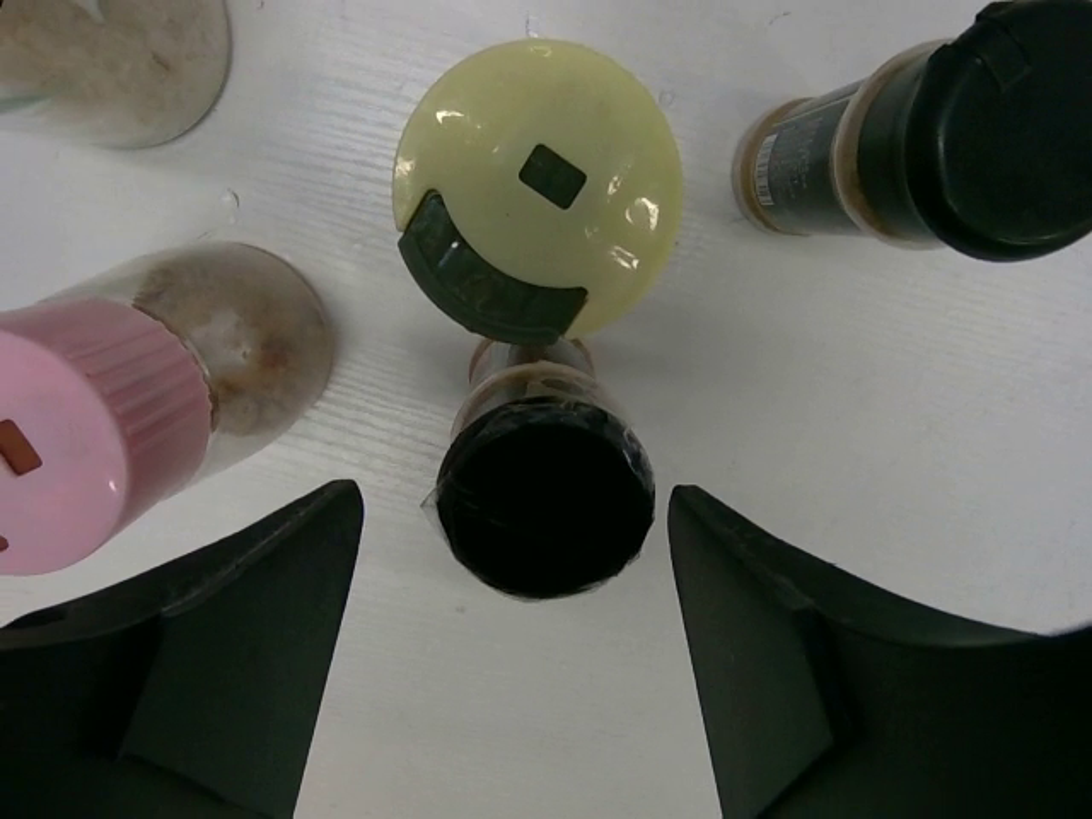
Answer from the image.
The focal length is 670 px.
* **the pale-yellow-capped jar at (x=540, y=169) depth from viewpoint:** 10.3 centimeters
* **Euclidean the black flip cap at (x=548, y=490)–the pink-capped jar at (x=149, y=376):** 7.8 centimeters
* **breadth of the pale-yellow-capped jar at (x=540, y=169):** 4.5 centimeters
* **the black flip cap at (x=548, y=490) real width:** 3.9 centimeters
